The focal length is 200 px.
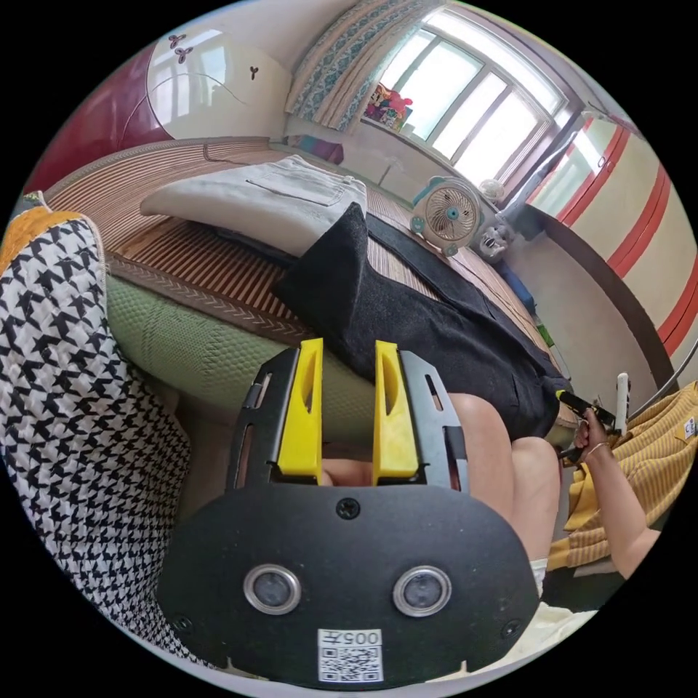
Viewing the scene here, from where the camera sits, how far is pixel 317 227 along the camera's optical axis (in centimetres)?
25.2

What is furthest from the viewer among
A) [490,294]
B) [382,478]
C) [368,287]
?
[490,294]

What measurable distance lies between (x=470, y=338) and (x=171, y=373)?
61.8 centimetres

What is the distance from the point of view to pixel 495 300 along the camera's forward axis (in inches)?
34.15

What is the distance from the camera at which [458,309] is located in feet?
1.746

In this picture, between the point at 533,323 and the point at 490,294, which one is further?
the point at 533,323

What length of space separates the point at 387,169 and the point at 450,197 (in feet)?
3.730

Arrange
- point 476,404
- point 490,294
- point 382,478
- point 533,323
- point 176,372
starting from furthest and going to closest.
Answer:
point 533,323
point 490,294
point 476,404
point 176,372
point 382,478

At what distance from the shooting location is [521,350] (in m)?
0.574

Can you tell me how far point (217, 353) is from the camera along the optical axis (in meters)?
0.218

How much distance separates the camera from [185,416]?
418 mm

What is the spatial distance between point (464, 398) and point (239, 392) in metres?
0.302

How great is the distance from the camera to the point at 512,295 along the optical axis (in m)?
1.347

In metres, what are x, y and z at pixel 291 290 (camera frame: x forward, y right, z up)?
(0.237, -0.076, 0.076)

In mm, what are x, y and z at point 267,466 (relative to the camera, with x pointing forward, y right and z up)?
(60, -29, -39)

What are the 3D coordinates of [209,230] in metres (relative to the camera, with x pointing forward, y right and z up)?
(0.284, -0.267, 0.226)

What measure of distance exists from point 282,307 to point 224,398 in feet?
0.496

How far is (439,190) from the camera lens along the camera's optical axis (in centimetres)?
68.5

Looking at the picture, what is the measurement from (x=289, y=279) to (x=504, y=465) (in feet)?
1.156

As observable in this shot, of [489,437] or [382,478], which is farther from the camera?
[489,437]

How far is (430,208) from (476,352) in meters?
0.693

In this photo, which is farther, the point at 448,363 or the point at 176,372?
the point at 448,363

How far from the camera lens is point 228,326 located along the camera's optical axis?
23.0cm
